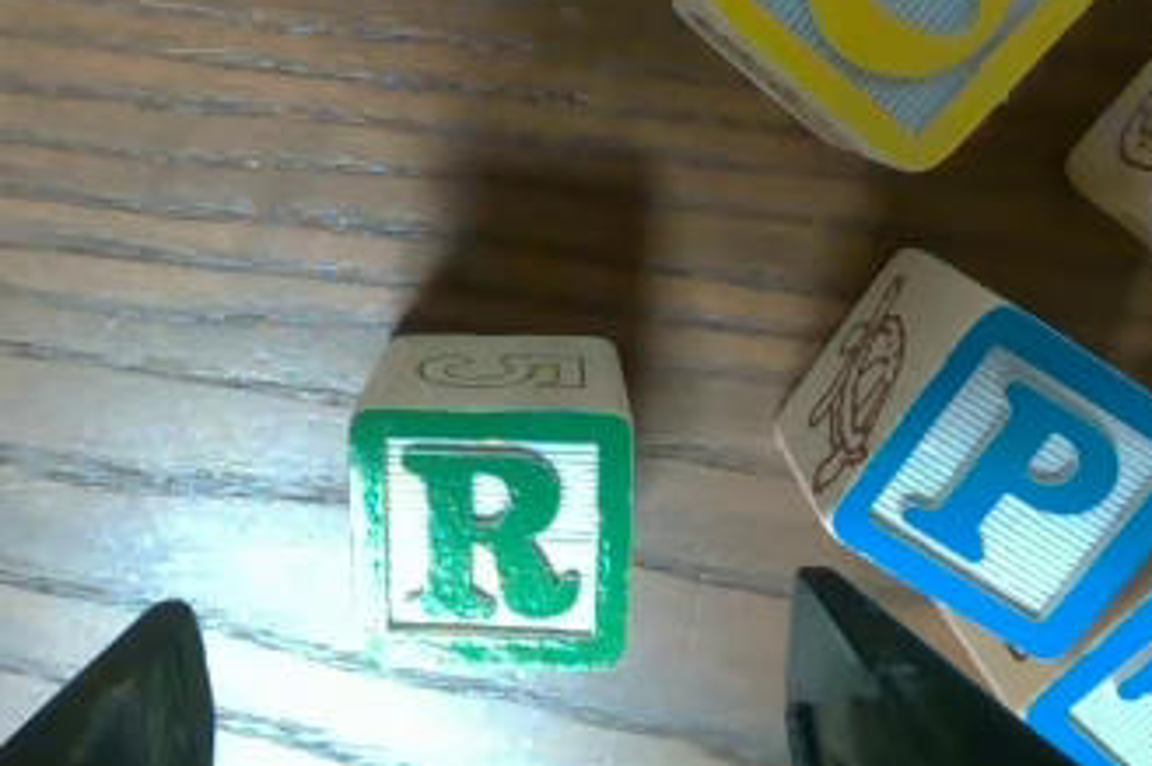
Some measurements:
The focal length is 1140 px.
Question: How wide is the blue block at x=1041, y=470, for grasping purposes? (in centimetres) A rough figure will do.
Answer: 3 cm

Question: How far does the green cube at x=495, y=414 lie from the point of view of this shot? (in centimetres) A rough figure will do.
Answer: 12 cm

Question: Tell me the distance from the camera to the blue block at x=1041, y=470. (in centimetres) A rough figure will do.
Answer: 12 cm

